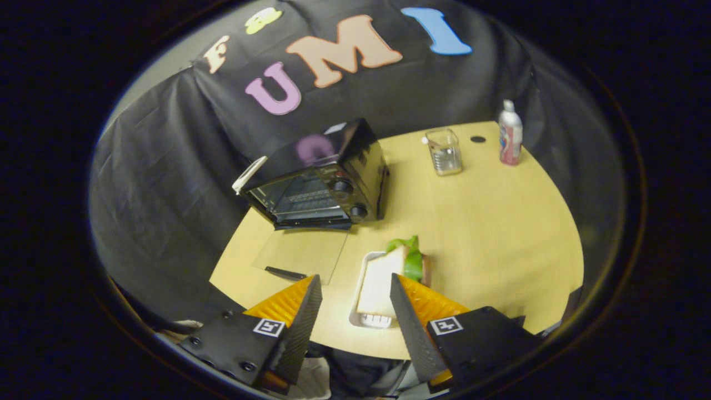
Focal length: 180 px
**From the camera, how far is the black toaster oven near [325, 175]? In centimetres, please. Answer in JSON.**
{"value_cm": 30.5}

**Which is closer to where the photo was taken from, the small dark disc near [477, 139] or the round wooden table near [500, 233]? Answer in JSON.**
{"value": "round wooden table"}

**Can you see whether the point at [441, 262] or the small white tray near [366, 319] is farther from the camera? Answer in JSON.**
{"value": "point at [441, 262]"}

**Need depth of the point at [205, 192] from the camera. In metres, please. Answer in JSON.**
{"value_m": 0.781}

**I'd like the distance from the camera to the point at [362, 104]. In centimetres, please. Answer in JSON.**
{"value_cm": 61.3}

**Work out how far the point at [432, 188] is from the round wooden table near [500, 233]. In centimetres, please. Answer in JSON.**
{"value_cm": 20.5}

